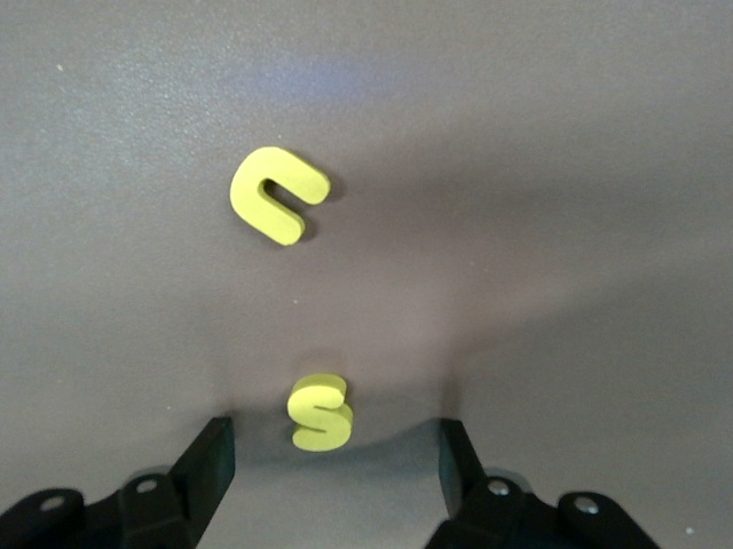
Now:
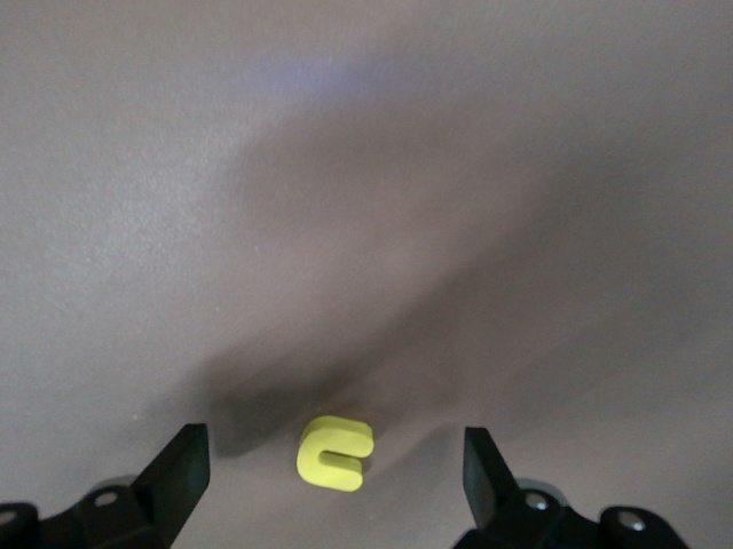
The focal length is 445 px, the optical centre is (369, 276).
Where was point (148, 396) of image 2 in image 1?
[85, 45]
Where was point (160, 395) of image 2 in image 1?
[100, 50]
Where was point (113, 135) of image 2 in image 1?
out of view
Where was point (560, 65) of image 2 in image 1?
out of view
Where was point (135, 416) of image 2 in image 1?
[62, 68]
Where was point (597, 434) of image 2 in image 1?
[583, 289]
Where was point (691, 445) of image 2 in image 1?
[680, 342]
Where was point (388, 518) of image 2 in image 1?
[315, 309]
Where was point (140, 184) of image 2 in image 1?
out of view
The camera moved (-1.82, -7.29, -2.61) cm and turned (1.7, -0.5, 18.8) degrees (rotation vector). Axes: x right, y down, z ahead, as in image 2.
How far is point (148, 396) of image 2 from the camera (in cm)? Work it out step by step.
Match in image 1: (85, 45)
Lens distortion: small
Without the rotation = (85, 45) rotated by (-1.7, 0.5, -18.8) degrees = (38, 163)
Disparity in y = 163 - 396 = -233 px
Pixels from centre = 163 - 276 = -113 px
Depth = (focal length * move down - pixels from centre * move ahead) / disparity = (445 * (-7.29) - (-113) * (-2.61)) / (-233) = (-3244.05 - 294.93) / (-233) = -3538.98 / (-233) = 15.2 cm
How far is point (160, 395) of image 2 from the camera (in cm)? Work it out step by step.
Match in image 1: (100, 50)
Lens distortion: small
Without the rotation = (100, 50) rotated by (-1.7, 0.5, -18.8) degrees = (53, 163)
Disparity in y = 163 - 395 = -232 px
Pixels from centre = 163 - 276 = -113 px
Depth = (focal length * move down - pixels from centre * move ahead) / disparity = (445 * (-7.29) - (-113) * (-2.61)) / (-232) = (-3244.05 - 294.93) / (-232) = -3538.98 / (-232) = 15.3 cm
